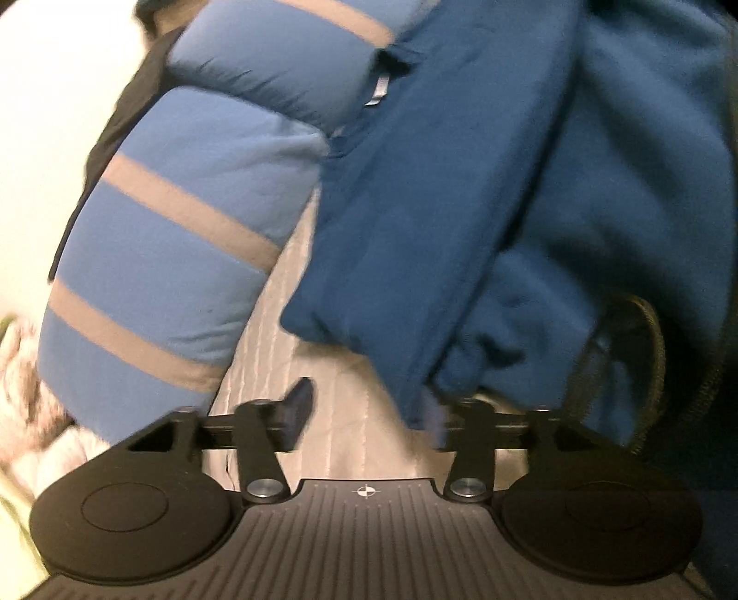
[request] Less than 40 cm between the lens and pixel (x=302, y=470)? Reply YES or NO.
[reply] YES
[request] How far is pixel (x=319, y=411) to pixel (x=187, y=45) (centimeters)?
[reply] 55.6 cm
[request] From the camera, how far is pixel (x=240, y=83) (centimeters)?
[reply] 39.6 cm
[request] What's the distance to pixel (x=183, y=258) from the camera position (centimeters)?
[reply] 40.3 cm
